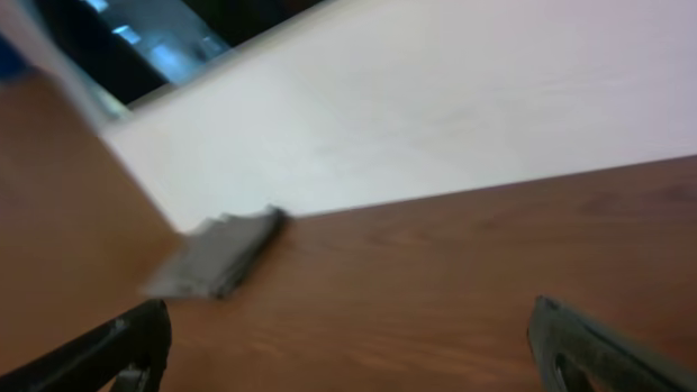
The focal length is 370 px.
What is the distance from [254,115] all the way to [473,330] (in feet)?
1.778

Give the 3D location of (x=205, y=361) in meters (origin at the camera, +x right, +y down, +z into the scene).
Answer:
(-0.226, 0.260, 0.571)

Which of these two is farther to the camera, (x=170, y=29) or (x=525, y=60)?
(x=170, y=29)

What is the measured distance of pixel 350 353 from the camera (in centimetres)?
46.3

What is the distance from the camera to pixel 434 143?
60.2 centimetres

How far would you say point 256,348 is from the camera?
21.39 inches

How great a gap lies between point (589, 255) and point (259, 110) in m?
0.582

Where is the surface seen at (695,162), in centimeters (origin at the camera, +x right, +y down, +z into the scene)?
(44.3, -4.3, 46.4)

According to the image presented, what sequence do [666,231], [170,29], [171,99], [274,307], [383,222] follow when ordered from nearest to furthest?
[666,231] < [274,307] < [383,222] < [170,29] < [171,99]

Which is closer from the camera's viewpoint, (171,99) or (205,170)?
(171,99)

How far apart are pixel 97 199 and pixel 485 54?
1.001m

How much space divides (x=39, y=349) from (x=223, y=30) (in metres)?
0.846

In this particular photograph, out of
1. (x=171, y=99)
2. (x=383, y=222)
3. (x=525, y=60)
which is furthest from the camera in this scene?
(x=171, y=99)

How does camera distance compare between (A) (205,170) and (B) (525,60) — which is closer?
(B) (525,60)

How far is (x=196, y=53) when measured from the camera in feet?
2.375

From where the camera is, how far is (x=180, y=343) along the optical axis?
641 mm

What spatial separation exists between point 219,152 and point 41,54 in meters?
0.540

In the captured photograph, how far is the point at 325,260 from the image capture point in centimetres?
65.3

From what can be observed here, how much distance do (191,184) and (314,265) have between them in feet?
1.522

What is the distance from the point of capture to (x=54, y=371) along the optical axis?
0.205 feet

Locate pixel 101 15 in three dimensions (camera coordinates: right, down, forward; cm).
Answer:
(-52.6, -38.6, 76.4)

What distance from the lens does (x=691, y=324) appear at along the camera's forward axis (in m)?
0.325

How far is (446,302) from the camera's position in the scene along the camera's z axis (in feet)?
1.511
